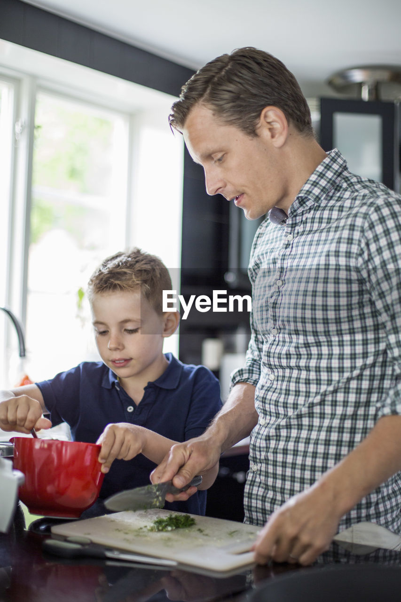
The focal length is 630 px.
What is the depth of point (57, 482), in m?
0.973
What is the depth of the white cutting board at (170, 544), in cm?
89.4
